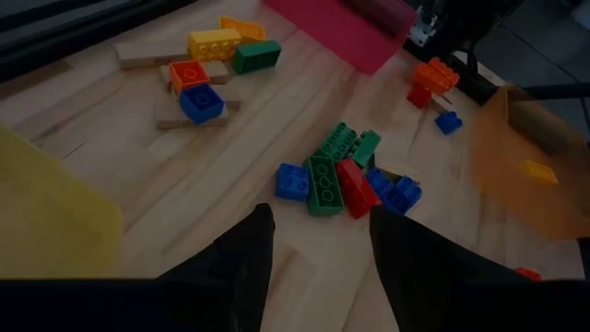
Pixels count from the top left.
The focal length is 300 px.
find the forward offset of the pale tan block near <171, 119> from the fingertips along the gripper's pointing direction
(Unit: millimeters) 207 mm
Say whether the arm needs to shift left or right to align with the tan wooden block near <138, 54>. left
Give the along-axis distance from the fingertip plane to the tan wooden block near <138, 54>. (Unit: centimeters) 25.7 cm
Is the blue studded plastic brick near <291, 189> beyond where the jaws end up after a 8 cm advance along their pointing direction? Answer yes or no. yes
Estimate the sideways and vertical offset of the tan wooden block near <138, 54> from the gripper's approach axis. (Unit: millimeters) 188 mm to the left, then 62 mm up
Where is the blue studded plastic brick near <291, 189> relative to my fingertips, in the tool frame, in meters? 0.016 m to the left, then 0.070 m down, then 0.187 m forward
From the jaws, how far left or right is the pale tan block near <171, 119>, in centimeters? 14.0 cm to the left
